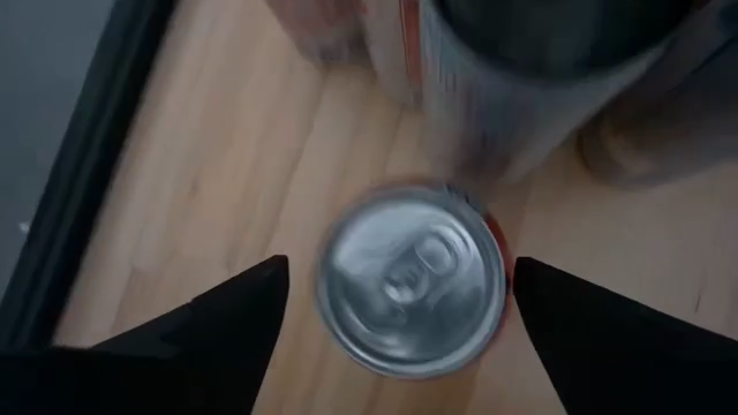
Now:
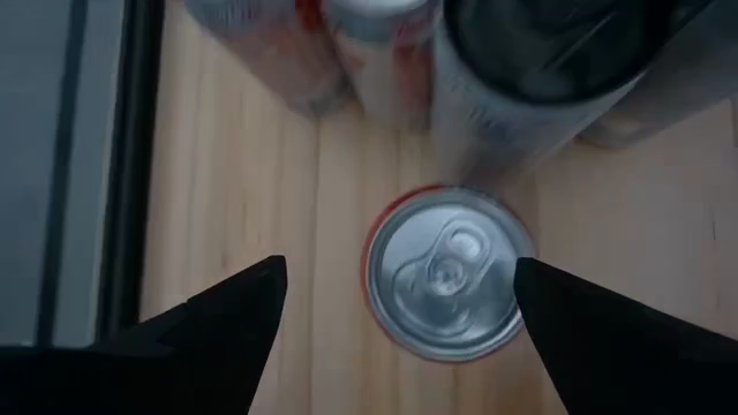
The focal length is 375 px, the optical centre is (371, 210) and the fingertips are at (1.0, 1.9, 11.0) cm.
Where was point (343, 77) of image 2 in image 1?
[357, 26]
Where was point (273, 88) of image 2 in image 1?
[286, 24]
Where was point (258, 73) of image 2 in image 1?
[275, 5]
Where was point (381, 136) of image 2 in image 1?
[384, 106]
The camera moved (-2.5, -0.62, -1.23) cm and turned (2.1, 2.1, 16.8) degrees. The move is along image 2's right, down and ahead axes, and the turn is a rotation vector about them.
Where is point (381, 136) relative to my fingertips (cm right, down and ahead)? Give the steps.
Same point in image 1: (384, 106)
Lens distortion: small
Corrected for the turn = (384, 106) rotated by (-2.1, -2.1, -16.8) degrees = (342, 123)
Disparity in x = 342 − 381 = -39 px
Pixels from centre = 342 − 371 = -29 px
Depth = (focal length × move right − pixels from centre × move ahead) / disparity = (375 × (-2.5) − (-29) × (-1.23)) / (-39) = (-937.5 − 35.67) / (-39) = -973.17 / (-39) = 25.0 cm
Right of the camera = (x − centre x) × depth / focal length = (381 − 371) × 25.0 / 375 = 0.7 cm
Down from the camera = (y − centre y) × depth / focal length = (136 − 210) × 25.0 / 375 = -4.9 cm
Offset = (right, down, depth) − fingertips = (0.7, -4.9, 25.0) − (1.0, 1.9, 11.0) = (-0.3, -6.8, 14.0) cm
Between the fingers? no
